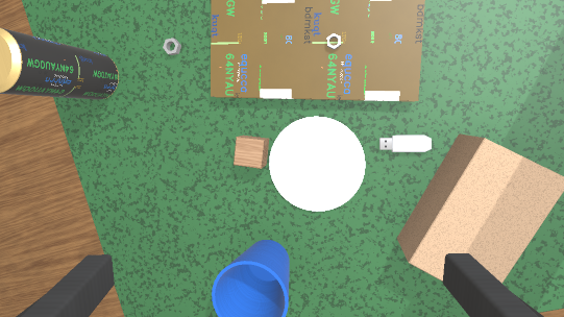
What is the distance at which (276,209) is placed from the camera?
39.0 cm

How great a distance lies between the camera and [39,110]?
3.775 feet

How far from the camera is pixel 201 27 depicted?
0.378m

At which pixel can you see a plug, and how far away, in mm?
[406, 143], 350 mm

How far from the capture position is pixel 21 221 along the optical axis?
1.215 m

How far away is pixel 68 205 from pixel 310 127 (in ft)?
3.673

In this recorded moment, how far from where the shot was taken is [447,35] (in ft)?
1.118

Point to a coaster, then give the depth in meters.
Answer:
(317, 164), 0.373 meters

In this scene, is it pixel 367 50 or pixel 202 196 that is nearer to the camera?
pixel 367 50

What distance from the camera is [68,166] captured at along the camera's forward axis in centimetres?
115.9

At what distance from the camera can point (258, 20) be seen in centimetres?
35.1

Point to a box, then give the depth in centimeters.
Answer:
[480, 208], 29.5 centimeters

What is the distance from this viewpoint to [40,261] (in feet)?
4.009

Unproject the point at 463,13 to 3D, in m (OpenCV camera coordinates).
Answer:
(0.175, -0.141, 0.336)

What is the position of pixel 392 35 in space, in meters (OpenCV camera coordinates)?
(0.105, -0.117, 0.333)

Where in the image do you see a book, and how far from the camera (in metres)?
(297, 22), 0.345 metres

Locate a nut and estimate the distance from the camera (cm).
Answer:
[336, 37], 33.5 cm

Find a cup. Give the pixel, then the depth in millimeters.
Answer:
(253, 290), 378 millimeters

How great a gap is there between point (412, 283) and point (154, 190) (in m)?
0.304

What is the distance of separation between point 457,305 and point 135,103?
1.358 ft

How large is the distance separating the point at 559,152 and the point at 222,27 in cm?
35.2
